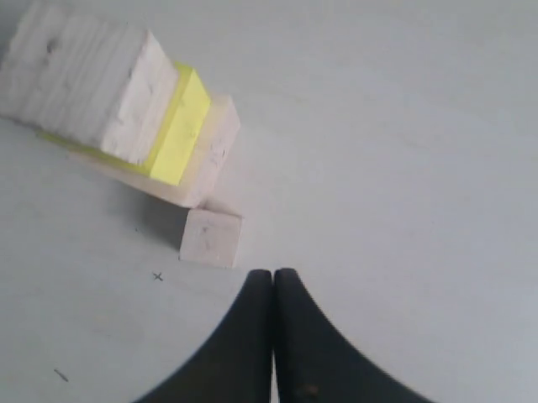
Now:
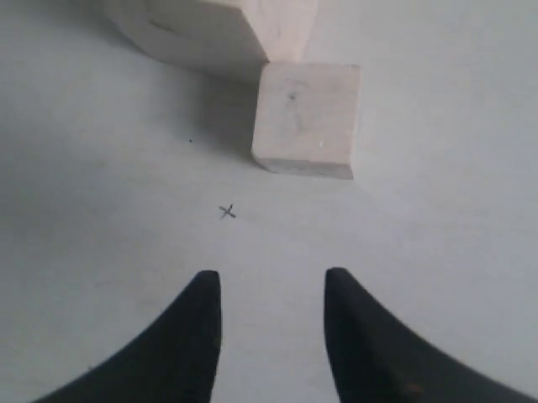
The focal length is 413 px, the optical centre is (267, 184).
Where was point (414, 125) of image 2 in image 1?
[272, 237]
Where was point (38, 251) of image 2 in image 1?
[17, 295]
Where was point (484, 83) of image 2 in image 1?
[309, 218]
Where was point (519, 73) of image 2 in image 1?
[326, 215]
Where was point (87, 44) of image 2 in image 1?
[61, 151]
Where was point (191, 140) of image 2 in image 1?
[136, 229]
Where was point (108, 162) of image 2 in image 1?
[74, 237]
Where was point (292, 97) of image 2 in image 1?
[204, 230]
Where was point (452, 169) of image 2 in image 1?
[288, 264]
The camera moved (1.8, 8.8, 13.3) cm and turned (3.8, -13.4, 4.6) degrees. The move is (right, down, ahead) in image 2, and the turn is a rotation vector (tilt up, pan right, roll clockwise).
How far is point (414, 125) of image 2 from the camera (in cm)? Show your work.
Same point in image 1: (272, 237)
Lens distortion: small
Corrected for the turn = (272, 237) rotated by (-3.8, 13.4, -4.6) degrees = (377, 263)
Disparity in y = 263 - 125 = 138 px
Pixels from centre = 263 - 184 = 79 px
Depth = (focal length * move down - pixels from centre * move ahead) / disparity = (413 * 8.8 - 79 * 13.3) / 138 = (3634.4 - 1050.7) / 138 = 2583.7 / 138 = 18.7 cm
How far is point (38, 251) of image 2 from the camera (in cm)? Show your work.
Same point in image 1: (17, 295)
Lens distortion: small
Corrected for the turn = (17, 295) rotated by (-3.8, 13.4, -4.6) degrees = (140, 327)
Disparity in x = 140 - 38 = 102 px
Pixels from centre = 140 - 267 = -127 px
Depth = (focal length * move right - pixels from centre * move ahead) / disparity = (413 * 1.8 - (-127) * 13.3) / 102 = (743.4 - (-1689.1)) / 102 = 2432.5 / 102 = 23.8 cm
